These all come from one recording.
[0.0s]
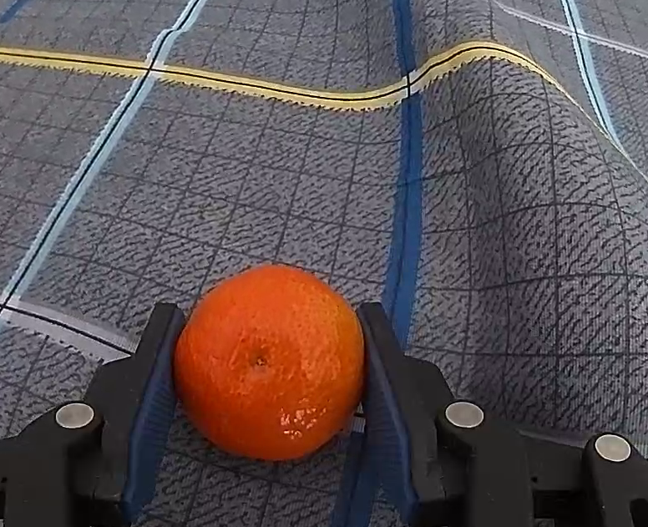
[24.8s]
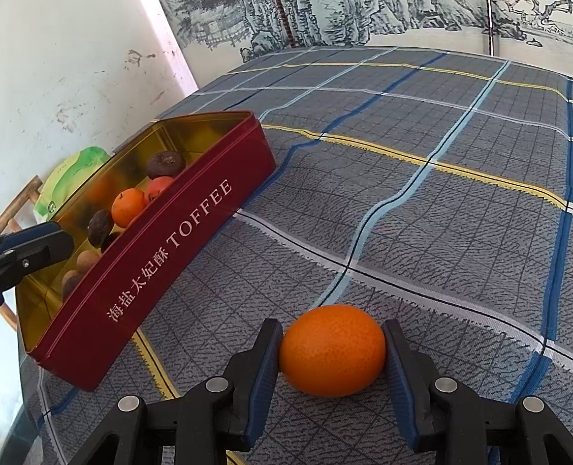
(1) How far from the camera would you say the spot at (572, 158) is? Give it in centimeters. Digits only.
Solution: 14.9
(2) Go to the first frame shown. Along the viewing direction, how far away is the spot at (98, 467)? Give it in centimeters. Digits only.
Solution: 7.1
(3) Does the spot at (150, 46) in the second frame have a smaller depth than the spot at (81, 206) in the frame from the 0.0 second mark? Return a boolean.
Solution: False
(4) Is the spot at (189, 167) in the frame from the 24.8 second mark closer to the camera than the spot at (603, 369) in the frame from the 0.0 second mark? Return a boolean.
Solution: False
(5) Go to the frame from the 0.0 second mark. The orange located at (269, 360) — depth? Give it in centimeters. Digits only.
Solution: 9.6
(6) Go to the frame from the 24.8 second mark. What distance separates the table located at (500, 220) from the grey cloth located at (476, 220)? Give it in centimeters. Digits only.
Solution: 1.5
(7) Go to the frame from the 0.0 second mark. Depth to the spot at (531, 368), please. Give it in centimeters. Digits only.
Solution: 10.6
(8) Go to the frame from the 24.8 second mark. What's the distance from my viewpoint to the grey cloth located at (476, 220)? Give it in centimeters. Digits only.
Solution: 14.6
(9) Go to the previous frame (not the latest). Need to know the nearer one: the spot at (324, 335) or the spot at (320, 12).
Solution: spot at (324, 335)
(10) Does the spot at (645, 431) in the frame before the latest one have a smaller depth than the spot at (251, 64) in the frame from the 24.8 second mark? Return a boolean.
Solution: True
